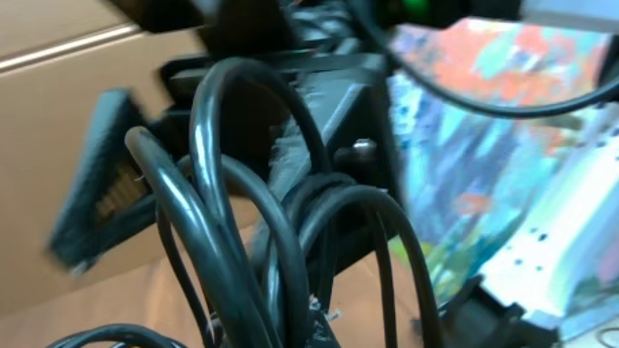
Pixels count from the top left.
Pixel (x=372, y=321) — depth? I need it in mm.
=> 636 millimetres
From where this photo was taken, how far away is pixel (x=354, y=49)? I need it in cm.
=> 21 centimetres
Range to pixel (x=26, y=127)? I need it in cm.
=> 71 centimetres
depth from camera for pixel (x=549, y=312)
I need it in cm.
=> 37 centimetres
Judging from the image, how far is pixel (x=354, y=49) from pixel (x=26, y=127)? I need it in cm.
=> 71 centimetres
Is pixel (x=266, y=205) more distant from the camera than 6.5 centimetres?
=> yep
